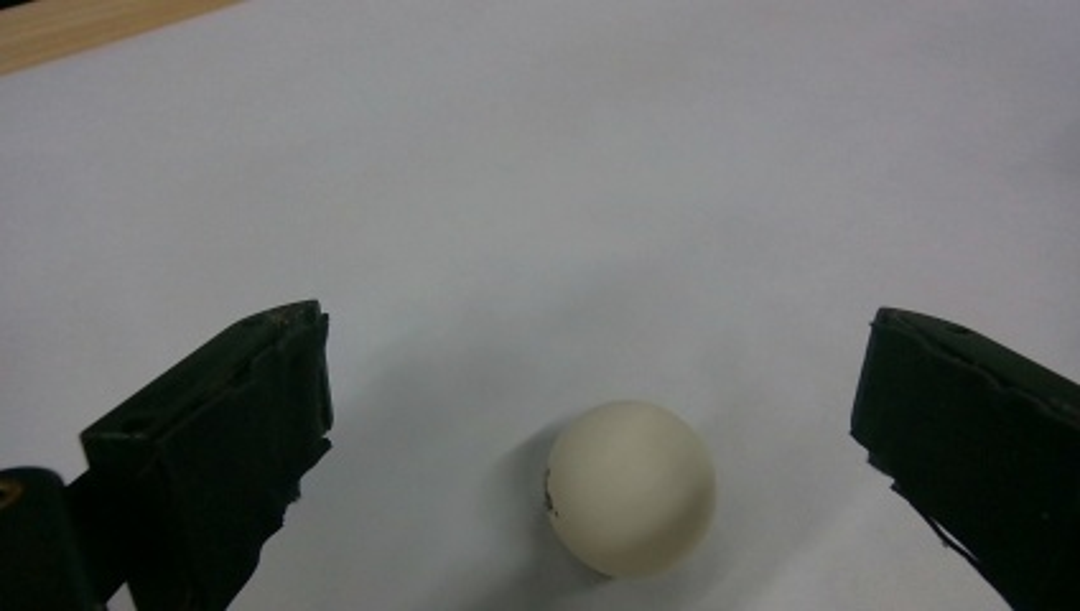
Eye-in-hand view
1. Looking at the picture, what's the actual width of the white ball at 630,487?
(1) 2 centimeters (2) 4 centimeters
2
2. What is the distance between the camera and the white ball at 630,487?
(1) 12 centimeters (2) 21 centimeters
1
